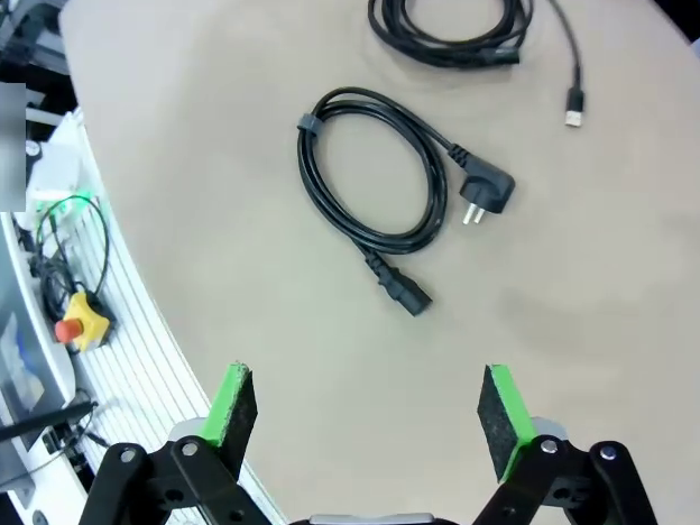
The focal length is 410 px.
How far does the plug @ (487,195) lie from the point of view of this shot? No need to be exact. approx. 0.28 meters
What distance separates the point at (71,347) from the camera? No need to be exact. approx. 0.67 meters
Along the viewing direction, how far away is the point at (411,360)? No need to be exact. approx. 0.33 meters
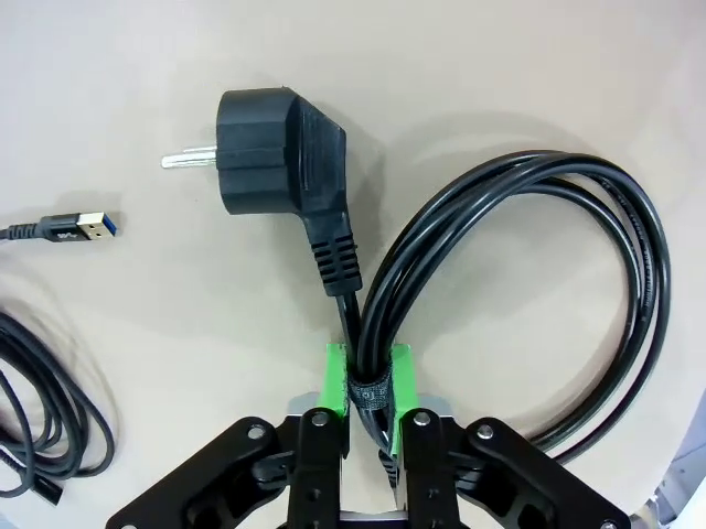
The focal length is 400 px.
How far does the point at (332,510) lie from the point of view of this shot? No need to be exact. approx. 0.07 meters
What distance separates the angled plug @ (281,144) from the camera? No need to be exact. approx. 0.10 meters
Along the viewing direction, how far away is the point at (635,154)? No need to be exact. approx. 0.13 meters
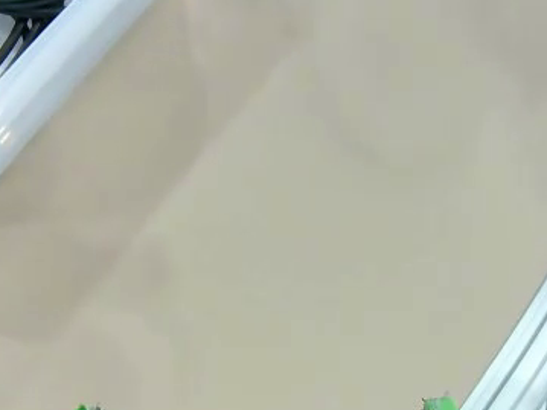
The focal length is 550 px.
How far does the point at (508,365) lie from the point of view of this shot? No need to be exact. approx. 0.56 meters
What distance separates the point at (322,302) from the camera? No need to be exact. approx. 0.39 meters
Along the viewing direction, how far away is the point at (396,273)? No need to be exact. approx. 0.41 meters
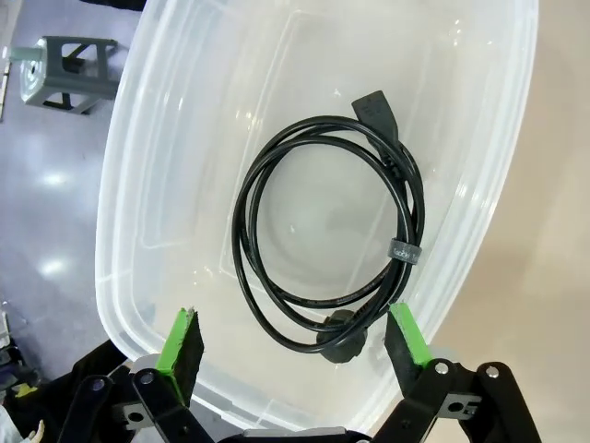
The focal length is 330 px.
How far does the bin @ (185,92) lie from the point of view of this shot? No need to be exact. approx. 0.22 meters
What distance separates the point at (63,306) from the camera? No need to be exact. approx. 1.92 meters
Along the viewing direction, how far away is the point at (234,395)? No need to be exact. approx. 0.21 meters
